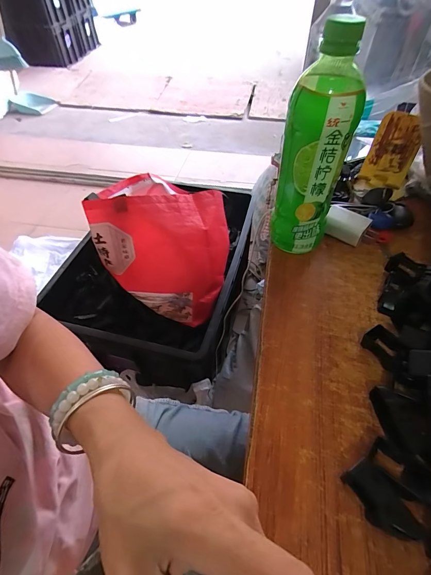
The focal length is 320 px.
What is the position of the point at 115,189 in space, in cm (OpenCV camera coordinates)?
(-20.3, -20.0, 64.5)

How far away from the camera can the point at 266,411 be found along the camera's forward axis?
0.851 feet

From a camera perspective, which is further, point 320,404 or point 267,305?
point 267,305

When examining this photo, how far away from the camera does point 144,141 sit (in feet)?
7.102

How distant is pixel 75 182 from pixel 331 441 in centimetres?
172.1

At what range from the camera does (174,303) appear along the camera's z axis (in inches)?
27.02

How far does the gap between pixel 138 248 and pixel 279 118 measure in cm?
194.6

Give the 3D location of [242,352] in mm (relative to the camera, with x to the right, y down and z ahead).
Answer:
(71, 170, 824)

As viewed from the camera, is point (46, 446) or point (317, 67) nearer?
point (317, 67)

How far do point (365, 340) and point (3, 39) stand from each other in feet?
9.497

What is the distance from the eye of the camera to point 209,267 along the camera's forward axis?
679 mm

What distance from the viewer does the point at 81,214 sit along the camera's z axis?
5.083 ft

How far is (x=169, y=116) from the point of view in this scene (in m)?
2.294

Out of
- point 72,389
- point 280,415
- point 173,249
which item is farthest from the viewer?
point 173,249

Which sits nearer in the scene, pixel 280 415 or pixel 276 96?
pixel 280 415

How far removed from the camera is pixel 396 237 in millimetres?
392

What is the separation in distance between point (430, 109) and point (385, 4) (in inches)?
79.53

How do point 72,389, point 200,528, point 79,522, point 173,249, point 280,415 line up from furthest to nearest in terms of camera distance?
point 173,249, point 79,522, point 280,415, point 72,389, point 200,528

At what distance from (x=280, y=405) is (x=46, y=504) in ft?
0.734

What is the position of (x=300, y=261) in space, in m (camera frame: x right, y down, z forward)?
(0.101, -0.031, 0.376)

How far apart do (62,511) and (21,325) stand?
6.96 inches

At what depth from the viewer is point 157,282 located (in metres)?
0.657

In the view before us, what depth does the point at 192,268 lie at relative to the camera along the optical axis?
0.656 metres
